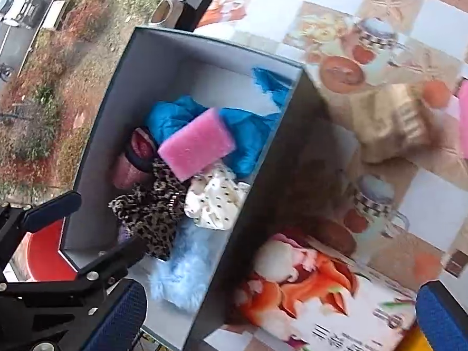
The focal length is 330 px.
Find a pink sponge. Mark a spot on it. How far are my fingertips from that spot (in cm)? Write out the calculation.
Where the fingertips would meet: pixel (281, 278), depth ~ 12.9 cm
Pink sponge: pixel (203, 140), depth ~ 30.1 cm
Forward = object depth - fingertip depth = 30.1 - 12.9 = 17.2 cm
Right of the fingertips ~ -7.3 cm
Down from the fingertips ~ -8.2 cm
Distance = sqrt(forward**2 + right**2 + down**2) = sqrt(17.2**2 + (-7.3)**2 + (-8.2)**2) = 20.4 cm
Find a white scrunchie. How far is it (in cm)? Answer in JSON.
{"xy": [215, 197], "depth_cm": 29.9}
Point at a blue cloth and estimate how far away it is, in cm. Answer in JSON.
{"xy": [250, 129], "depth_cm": 30.4}
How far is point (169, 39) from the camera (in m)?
0.313
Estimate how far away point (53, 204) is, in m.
0.209
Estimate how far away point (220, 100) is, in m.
0.367
